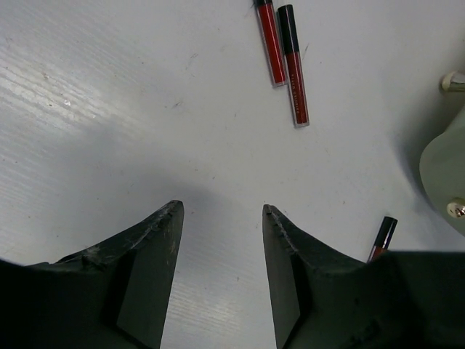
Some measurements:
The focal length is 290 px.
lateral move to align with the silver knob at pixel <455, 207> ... 249mm right
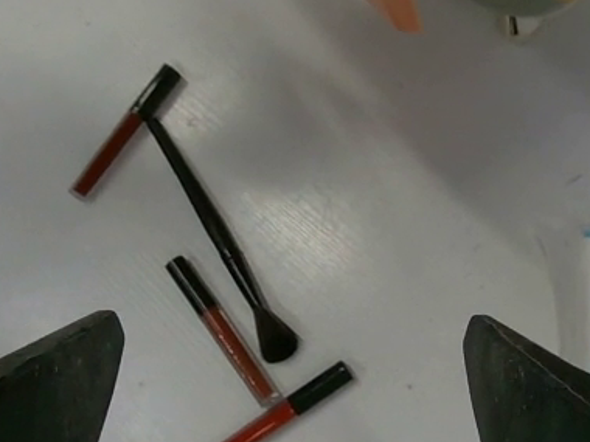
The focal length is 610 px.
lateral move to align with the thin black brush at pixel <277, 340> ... 16mm left
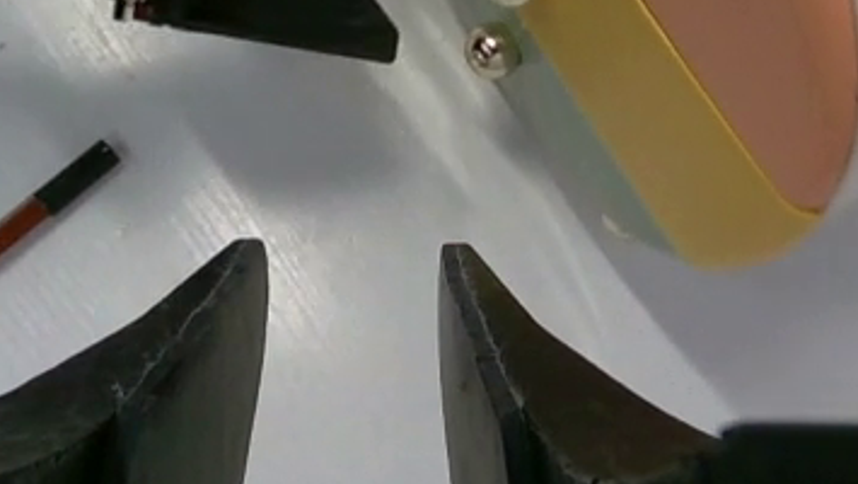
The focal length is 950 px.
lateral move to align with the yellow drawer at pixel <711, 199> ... 97mm right
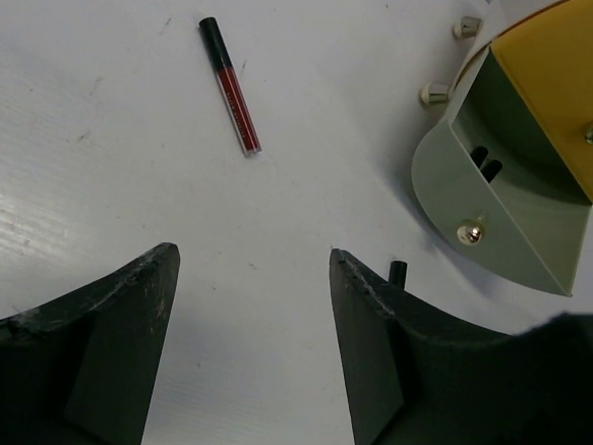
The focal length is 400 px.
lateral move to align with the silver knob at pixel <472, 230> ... 184mm right
